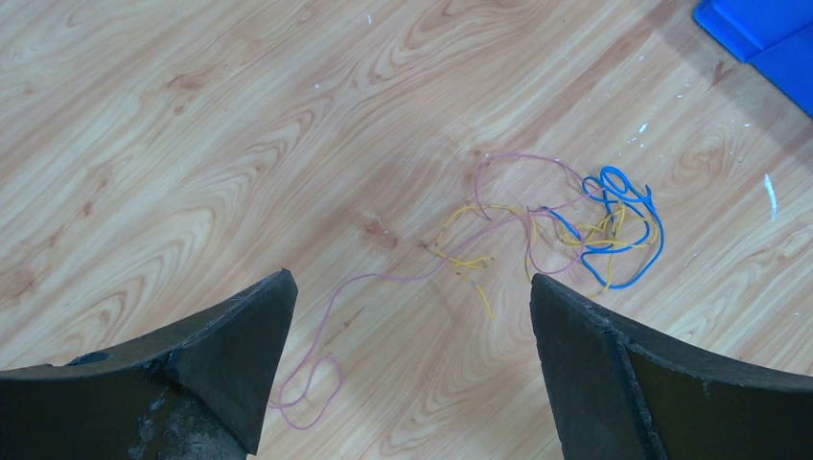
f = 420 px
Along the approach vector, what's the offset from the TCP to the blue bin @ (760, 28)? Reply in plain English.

About 20.8 cm.

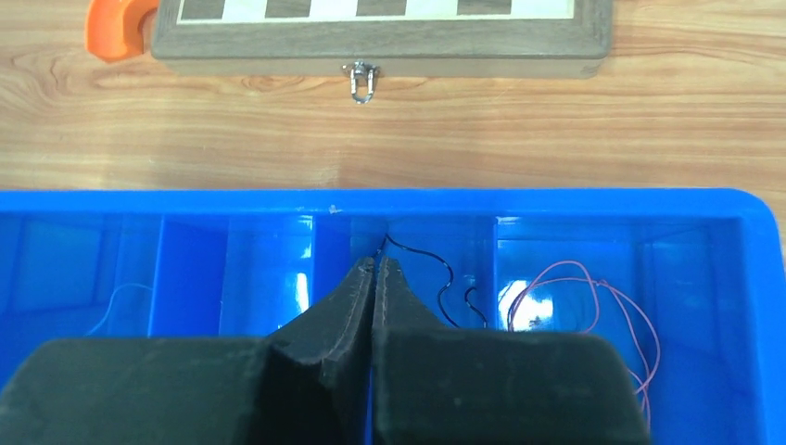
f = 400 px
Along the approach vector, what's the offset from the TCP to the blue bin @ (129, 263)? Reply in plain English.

About 6.3 cm.

